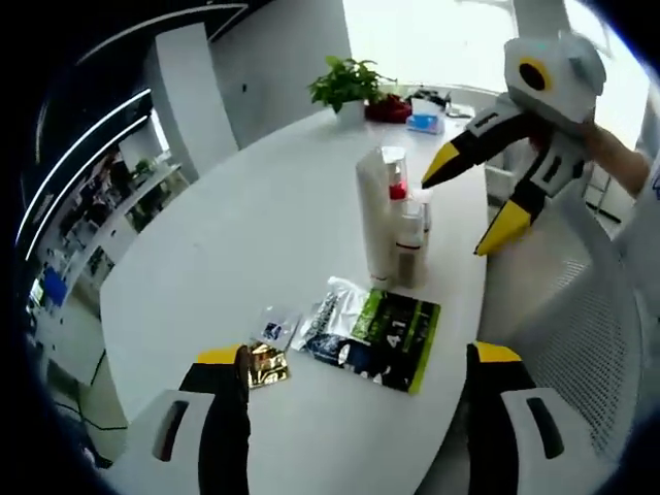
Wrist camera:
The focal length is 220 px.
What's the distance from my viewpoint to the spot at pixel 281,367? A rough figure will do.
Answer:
Along the camera's viewing axis, the spot at pixel 281,367 is 0.24 m out.
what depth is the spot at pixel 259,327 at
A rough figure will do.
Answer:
The z-distance from the camera to the spot at pixel 259,327 is 0.28 m.
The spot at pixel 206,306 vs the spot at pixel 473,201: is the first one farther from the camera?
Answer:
nope
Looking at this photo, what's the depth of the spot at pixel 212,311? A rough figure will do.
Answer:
Relative to the camera, the spot at pixel 212,311 sits at a depth of 0.31 m.
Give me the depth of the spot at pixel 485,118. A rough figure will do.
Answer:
In this image, the depth of the spot at pixel 485,118 is roughly 0.14 m.
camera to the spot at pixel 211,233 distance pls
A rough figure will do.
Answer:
From where the picture was taken, the spot at pixel 211,233 is about 0.47 m away.
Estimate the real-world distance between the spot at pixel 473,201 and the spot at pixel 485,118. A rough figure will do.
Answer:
As the crow flies, the spot at pixel 473,201 to the spot at pixel 485,118 is 0.30 m.
